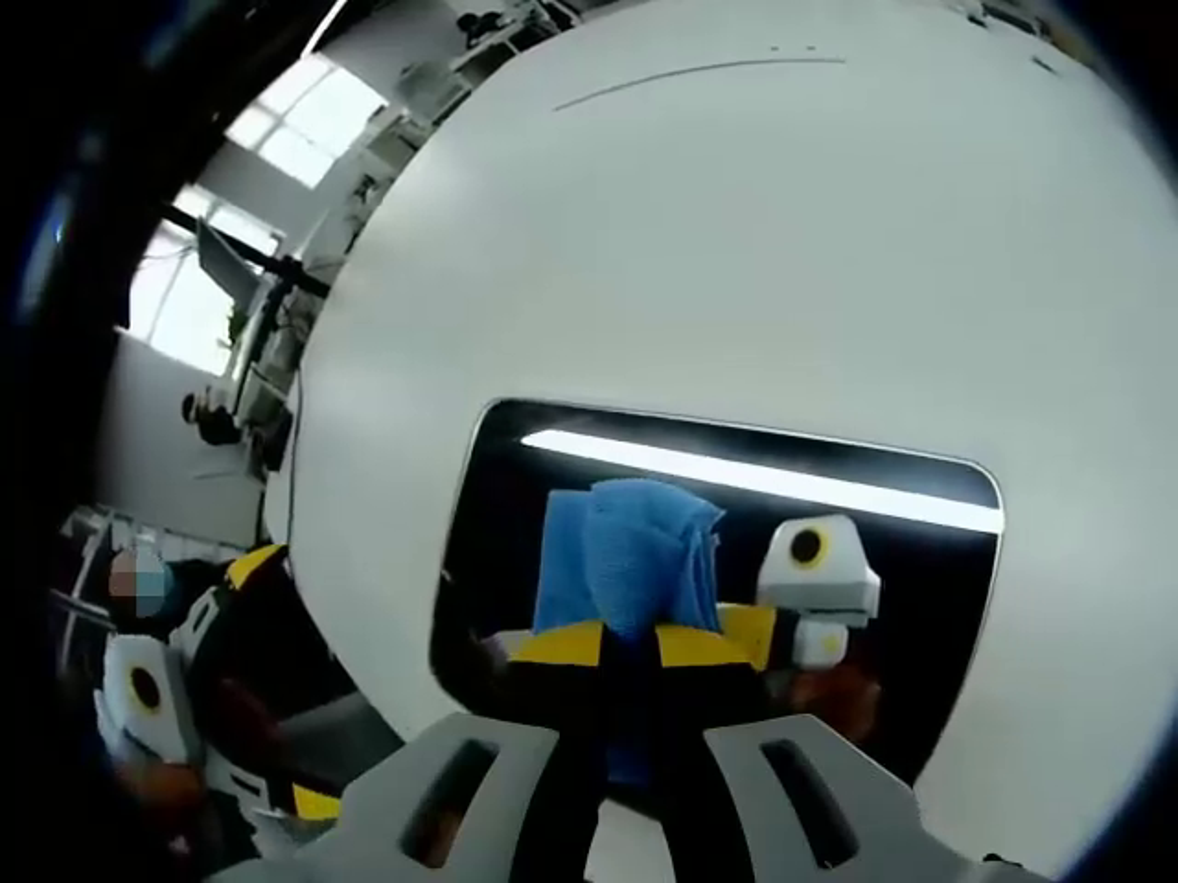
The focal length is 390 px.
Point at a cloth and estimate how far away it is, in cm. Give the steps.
Pixel: (628, 556)
Endpoints: (626, 639), (631, 480)
Size in pixels = √((631 - 626)² + (639 - 480)²) = 159 px
Actual size ≈ 4.8 cm
Depth = focal length · actual size / size in pixels = 390 · 4.8 / 159 = 11.8 cm
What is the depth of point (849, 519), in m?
0.106
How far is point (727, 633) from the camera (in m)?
0.107
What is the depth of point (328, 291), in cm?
68.2
